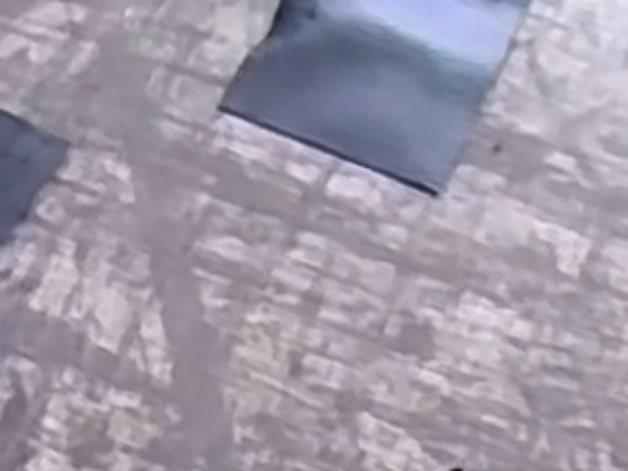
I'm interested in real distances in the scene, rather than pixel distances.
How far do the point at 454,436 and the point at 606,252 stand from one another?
0.261 ft

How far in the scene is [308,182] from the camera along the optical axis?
443 mm

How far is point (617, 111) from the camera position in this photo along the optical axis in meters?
0.46

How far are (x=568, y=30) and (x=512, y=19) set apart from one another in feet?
0.06

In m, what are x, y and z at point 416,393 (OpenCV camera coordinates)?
(0.030, 0.046, 0.408)

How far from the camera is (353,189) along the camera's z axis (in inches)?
17.42

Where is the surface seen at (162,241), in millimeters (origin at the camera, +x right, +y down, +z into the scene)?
(-48, 2, 431)

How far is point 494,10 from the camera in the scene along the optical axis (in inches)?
18.82

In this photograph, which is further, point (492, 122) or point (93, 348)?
point (492, 122)

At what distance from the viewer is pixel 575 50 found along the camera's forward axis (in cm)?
47.0

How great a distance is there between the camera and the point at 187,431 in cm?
40.0

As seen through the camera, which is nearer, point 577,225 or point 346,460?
point 346,460

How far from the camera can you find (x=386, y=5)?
1.557ft

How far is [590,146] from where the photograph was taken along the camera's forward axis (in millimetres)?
452

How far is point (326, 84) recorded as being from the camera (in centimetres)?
46.1

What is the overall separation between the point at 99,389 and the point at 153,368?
17mm

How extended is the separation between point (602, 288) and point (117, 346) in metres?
0.15

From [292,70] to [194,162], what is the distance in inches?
1.93

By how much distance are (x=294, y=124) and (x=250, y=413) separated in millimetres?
103

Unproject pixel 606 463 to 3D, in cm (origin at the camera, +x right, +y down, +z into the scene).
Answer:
(8.2, 6.4, 39.9)

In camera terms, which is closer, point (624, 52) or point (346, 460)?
point (346, 460)
